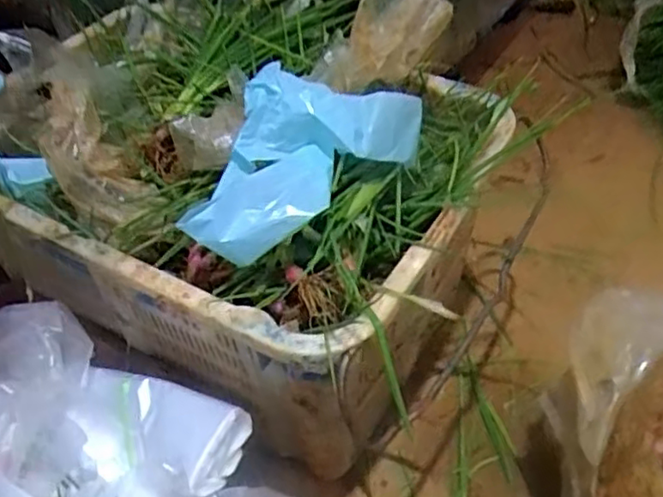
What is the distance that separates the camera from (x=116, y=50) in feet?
3.305

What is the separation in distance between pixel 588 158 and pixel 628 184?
10.2 cm

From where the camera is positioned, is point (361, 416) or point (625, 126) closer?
point (361, 416)

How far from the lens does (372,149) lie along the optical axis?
66.6cm

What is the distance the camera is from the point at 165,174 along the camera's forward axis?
0.777 m

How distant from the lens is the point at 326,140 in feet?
2.150

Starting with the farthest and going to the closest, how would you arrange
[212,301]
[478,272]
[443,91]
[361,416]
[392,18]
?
[478,272]
[443,91]
[361,416]
[392,18]
[212,301]

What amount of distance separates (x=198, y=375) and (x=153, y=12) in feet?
2.073

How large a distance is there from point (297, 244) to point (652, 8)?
3.643 feet

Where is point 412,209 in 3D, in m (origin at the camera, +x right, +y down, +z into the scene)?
(0.091, -0.044, 0.739)

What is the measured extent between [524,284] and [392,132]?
0.508 metres

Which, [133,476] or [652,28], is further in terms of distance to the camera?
[652,28]

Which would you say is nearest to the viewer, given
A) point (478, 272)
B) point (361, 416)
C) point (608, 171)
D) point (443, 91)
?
point (361, 416)

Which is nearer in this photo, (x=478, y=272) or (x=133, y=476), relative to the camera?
(x=133, y=476)

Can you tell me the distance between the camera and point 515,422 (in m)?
0.913

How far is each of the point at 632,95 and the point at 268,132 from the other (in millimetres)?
985

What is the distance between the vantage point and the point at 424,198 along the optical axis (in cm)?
74.5

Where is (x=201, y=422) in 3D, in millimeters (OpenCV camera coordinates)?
(-141, 187, 707)

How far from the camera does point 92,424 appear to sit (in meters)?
0.822

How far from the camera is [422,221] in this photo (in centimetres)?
71.0

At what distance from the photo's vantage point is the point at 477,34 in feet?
4.183

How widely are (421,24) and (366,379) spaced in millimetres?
394

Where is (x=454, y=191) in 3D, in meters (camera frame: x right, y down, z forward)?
(0.128, -0.060, 0.686)
